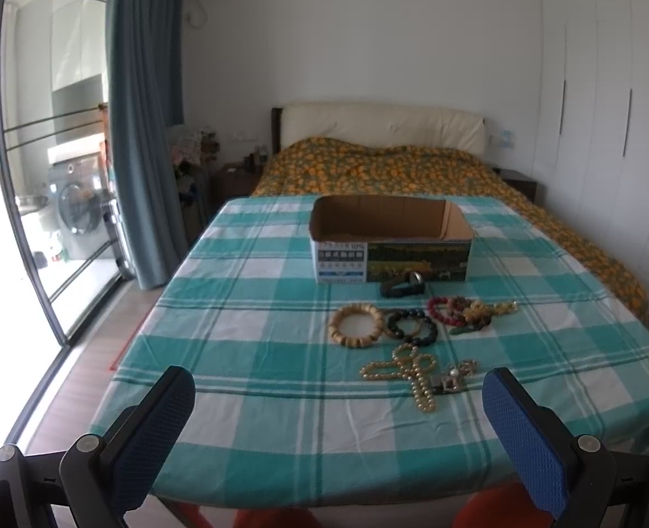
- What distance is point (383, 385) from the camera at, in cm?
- Looks like 39.2 cm.
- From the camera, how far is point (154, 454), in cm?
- That's 7.8 cm.
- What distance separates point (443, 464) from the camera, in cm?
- 28.5 cm.
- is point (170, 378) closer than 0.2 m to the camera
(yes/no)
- Yes
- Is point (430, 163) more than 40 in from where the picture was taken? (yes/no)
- Yes
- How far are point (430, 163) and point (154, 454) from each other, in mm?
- 2585 mm or so.
